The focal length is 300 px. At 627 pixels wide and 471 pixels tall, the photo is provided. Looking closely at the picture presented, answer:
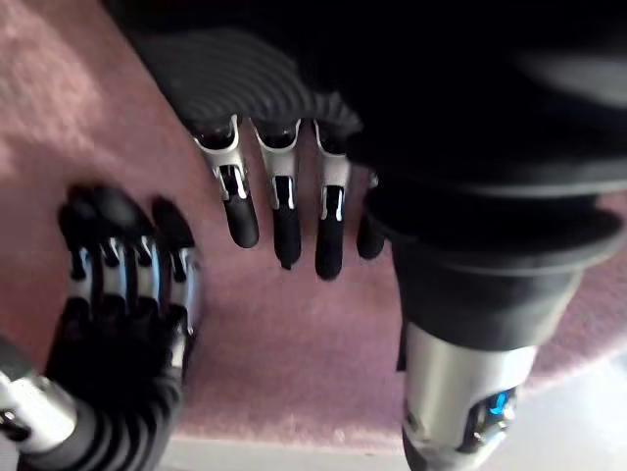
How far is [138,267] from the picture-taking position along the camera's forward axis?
0.627ft

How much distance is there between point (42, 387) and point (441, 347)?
0.496 feet

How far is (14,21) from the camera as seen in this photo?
131 mm

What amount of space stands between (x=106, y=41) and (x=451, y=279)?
6.86 inches

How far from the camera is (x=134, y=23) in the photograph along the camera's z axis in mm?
66

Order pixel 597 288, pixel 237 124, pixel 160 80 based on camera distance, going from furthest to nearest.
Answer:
pixel 597 288, pixel 237 124, pixel 160 80

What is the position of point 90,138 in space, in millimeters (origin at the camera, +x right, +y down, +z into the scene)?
(-129, -59, 166)

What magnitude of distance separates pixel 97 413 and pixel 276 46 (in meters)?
0.17

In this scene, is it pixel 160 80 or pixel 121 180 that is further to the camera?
pixel 121 180

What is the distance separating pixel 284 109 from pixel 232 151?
0.179ft

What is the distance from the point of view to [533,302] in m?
0.07

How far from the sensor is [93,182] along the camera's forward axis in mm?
179

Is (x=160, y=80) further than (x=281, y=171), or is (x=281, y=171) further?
(x=281, y=171)

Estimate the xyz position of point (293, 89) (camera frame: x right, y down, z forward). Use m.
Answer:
(-0.007, -0.038, 0.073)

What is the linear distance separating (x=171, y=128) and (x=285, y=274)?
0.11 meters

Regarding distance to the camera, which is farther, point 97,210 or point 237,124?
point 97,210

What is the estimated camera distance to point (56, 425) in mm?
121

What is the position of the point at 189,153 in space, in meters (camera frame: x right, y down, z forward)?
(-0.074, -0.051, 0.165)

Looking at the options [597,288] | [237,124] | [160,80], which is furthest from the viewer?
[597,288]

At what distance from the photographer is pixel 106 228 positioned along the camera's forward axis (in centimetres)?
17.7

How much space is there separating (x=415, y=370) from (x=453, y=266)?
0.05m

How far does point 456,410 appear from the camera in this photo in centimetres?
9.5

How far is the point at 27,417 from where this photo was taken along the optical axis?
0.11 metres
